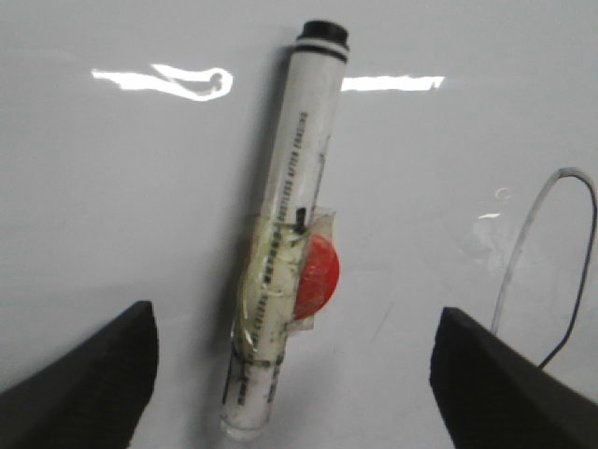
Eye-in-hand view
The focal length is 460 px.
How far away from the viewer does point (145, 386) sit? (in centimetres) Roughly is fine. 10
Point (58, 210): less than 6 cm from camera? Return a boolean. false
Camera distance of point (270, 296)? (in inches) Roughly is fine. 5
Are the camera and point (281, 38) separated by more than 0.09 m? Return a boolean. true
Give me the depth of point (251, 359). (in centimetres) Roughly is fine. 13
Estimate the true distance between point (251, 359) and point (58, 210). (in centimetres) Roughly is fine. 6
